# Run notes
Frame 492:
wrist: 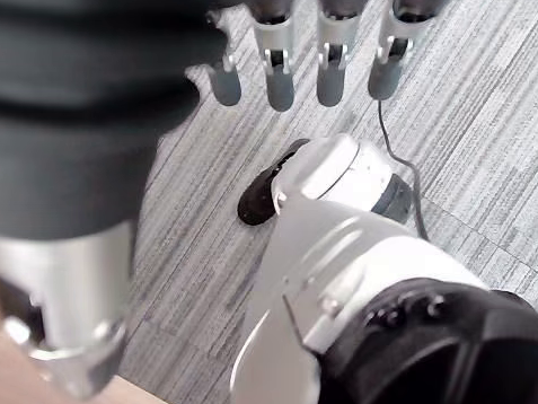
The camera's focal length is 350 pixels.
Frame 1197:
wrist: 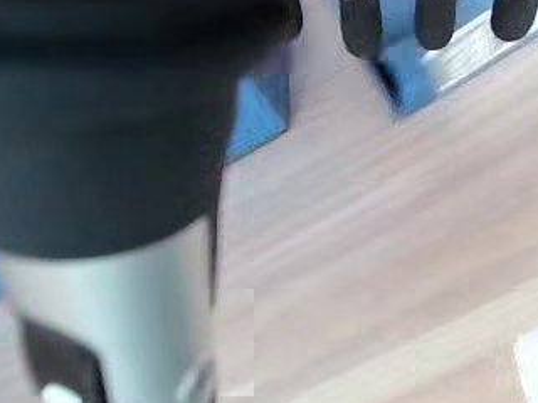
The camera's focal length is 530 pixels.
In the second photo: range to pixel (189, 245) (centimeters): 7.1
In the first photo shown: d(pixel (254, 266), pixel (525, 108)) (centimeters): 50.3
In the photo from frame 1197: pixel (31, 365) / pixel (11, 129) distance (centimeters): 3.8
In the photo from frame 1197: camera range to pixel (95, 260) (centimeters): 6.6
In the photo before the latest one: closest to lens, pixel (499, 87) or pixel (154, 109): pixel (154, 109)
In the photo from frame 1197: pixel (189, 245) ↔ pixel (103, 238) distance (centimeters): 1.1
